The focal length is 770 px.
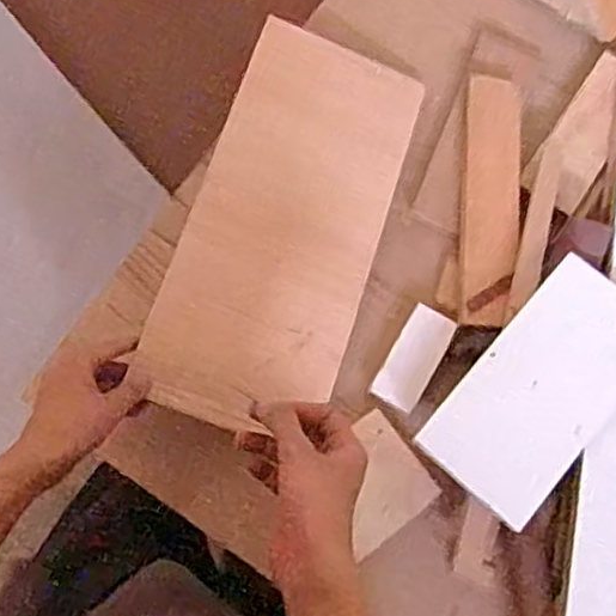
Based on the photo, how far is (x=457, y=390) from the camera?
0.679 m

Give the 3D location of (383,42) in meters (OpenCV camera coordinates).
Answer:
(0.079, -0.278, 0.788)

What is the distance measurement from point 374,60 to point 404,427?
36.9 cm

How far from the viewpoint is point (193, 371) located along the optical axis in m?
0.677

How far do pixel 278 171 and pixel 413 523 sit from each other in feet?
1.103

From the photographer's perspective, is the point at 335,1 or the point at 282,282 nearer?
the point at 282,282

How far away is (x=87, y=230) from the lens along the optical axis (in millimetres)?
1321

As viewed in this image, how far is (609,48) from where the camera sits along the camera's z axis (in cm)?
80.0

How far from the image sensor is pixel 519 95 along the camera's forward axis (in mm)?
783

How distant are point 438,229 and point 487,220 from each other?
0.047m

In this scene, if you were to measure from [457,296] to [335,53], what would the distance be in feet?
0.884

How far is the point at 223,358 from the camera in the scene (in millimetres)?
686

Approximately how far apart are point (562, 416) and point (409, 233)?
219 mm

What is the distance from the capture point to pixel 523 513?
643 millimetres

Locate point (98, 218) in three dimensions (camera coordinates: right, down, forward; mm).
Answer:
(-367, -157, 1324)

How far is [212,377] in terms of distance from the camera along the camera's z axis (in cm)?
67.9

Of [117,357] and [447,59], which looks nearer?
[117,357]

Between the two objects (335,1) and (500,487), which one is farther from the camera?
(335,1)

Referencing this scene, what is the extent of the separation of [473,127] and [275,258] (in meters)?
0.248

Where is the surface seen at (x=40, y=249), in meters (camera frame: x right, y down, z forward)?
(-0.458, -0.100, 1.290)

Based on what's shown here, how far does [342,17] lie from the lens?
2.592 ft
